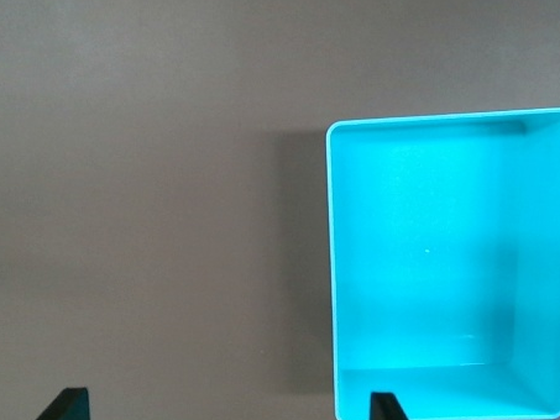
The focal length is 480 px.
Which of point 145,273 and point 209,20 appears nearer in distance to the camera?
point 209,20

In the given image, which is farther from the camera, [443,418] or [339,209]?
[339,209]

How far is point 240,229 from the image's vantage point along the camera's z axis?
57.3cm

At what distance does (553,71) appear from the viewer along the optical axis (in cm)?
53.7

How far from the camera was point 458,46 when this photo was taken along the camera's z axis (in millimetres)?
534

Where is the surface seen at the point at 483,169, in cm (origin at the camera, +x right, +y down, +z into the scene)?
(23.3, -4.6, 55.5)

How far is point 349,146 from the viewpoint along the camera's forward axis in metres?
0.55

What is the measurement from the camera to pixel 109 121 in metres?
0.55

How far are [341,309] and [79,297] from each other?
0.33 meters

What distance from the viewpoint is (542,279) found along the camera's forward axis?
517 millimetres

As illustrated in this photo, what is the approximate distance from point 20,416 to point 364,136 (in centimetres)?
58.2

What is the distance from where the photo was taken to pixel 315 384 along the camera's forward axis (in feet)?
1.99

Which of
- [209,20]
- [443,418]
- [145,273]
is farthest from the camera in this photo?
[145,273]

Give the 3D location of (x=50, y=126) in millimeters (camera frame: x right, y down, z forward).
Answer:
(-270, -98, 554)

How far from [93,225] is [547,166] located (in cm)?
51.5

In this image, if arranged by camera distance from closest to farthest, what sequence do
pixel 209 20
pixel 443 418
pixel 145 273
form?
pixel 443 418 → pixel 209 20 → pixel 145 273

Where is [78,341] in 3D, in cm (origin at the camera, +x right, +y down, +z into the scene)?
(-26.1, 17.0, 60.2)

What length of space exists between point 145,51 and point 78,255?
0.26 m

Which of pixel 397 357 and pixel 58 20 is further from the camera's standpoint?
pixel 397 357

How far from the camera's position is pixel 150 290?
1.930ft

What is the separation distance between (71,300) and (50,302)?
0.03 metres

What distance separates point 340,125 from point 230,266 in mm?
226

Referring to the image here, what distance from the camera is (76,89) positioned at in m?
0.55
